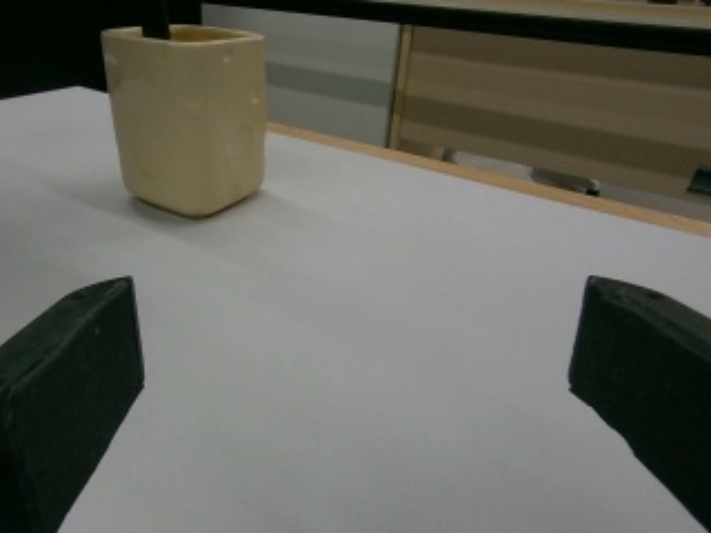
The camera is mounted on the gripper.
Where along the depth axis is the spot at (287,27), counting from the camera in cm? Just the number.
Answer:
153.1
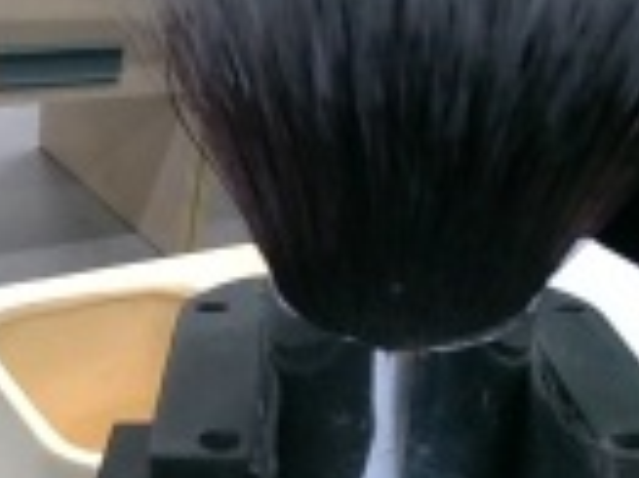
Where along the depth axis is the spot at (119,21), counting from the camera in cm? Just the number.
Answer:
161.4
